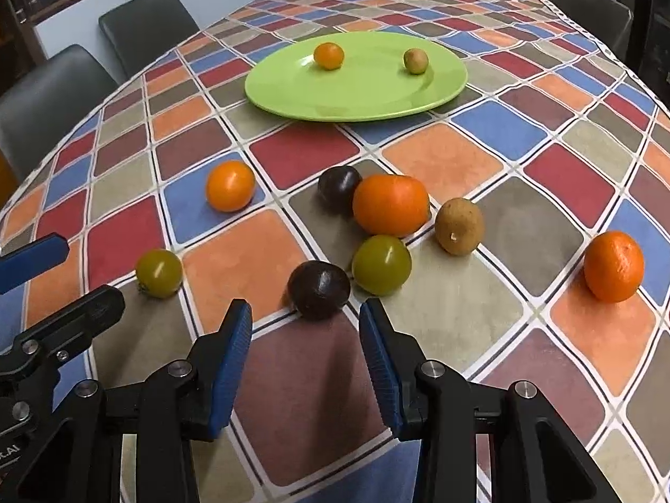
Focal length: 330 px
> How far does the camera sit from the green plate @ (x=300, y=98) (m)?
Around 0.281 metres.
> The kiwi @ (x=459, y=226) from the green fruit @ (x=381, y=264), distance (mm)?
It comes to 44 millimetres.
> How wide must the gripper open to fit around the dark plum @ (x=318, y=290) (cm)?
Best guess: 2.9 centimetres.
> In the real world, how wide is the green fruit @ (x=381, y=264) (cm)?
It measures about 2.7 centimetres.
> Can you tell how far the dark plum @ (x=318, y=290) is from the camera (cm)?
Maybe 14.0 centimetres.
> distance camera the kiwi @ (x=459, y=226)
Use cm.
Approximately 14.4 centimetres.
